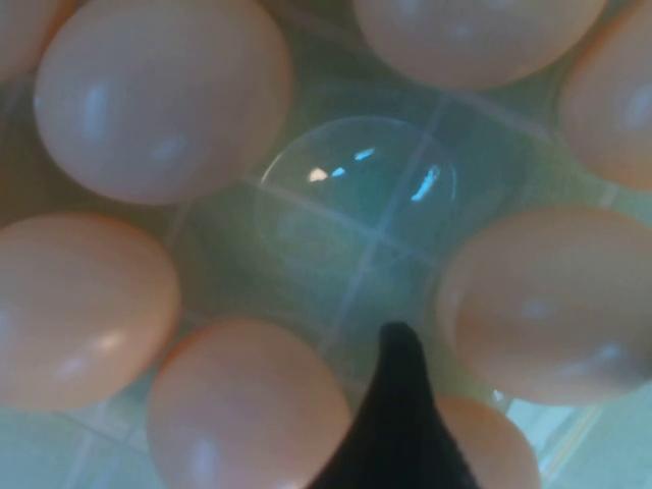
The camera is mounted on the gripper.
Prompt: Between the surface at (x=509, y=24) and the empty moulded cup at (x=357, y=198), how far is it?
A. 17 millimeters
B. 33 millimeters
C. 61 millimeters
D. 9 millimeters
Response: C

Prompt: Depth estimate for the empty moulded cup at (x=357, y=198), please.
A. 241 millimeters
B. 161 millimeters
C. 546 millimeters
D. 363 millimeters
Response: B

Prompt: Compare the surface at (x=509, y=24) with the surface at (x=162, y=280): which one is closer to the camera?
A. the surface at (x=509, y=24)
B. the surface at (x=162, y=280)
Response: A

